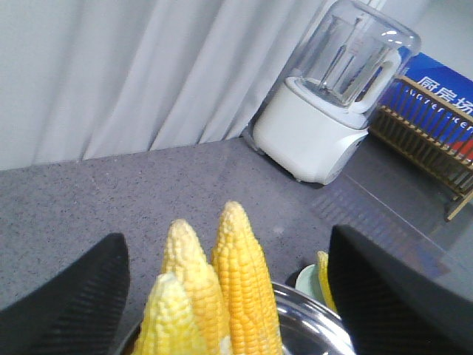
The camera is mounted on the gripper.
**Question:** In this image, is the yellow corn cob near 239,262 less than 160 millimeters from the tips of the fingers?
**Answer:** Yes.

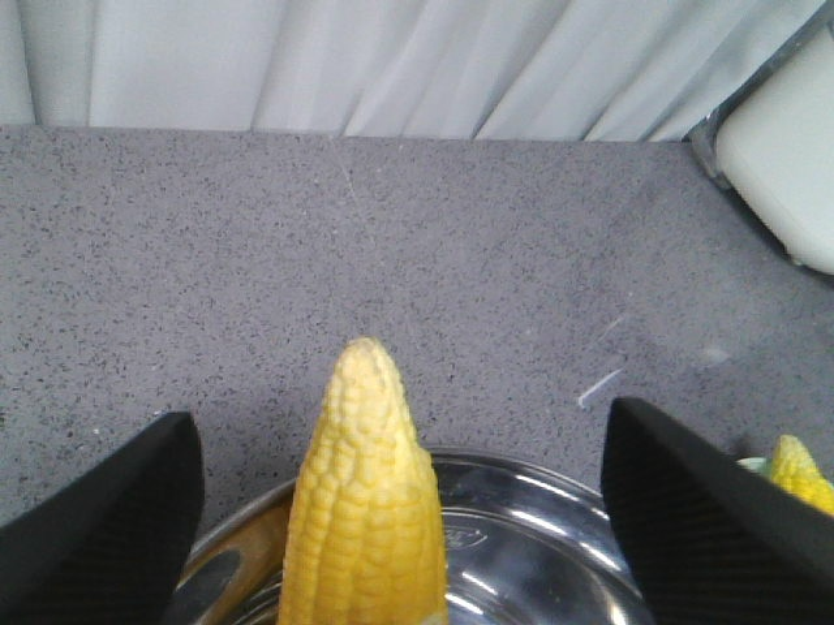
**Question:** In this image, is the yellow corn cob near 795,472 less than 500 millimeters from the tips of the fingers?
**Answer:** Yes.

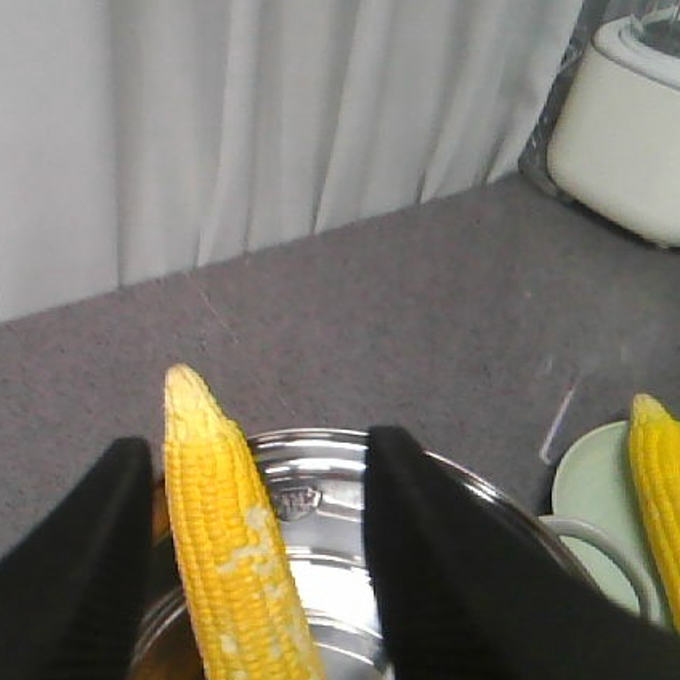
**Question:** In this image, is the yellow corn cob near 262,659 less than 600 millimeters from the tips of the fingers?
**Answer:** Yes.

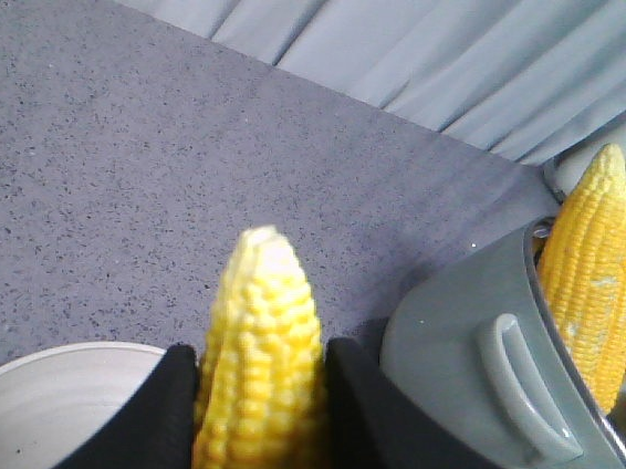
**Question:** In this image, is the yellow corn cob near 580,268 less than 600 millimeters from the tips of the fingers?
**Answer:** Yes.

